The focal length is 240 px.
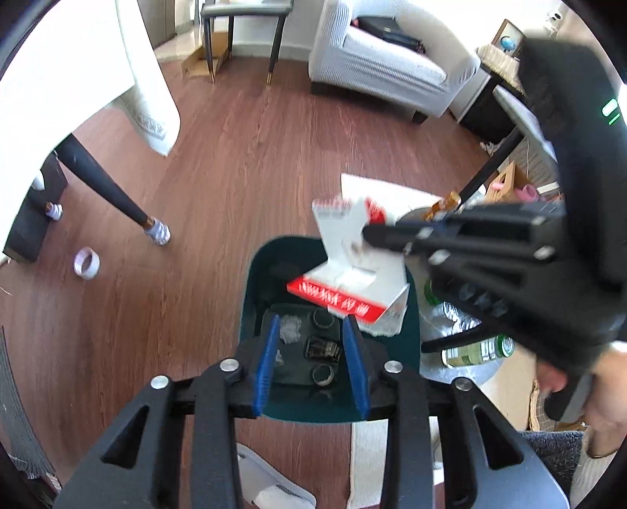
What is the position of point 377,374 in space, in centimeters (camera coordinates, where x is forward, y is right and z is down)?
(7.7, 2.4, 4.1)

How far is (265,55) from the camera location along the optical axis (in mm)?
1117

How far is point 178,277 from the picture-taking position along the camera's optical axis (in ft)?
1.698

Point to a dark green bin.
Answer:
(251, 298)

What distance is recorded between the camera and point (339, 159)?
2.556 ft

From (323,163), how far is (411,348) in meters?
0.649

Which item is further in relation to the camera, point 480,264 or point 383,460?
point 383,460

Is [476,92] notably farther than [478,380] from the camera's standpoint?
Yes

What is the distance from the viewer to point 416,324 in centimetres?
28.2

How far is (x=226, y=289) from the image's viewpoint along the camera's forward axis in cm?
53.3

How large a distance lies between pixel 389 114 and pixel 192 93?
0.979 metres

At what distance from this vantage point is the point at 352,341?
100 millimetres

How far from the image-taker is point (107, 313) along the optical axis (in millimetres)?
434

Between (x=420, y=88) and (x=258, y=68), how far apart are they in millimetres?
884

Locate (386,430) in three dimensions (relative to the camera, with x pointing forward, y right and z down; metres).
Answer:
(0.453, 0.181, 0.412)

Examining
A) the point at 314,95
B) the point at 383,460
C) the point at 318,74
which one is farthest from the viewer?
the point at 314,95

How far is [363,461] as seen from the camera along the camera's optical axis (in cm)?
41.1

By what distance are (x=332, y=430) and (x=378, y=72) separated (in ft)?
4.021
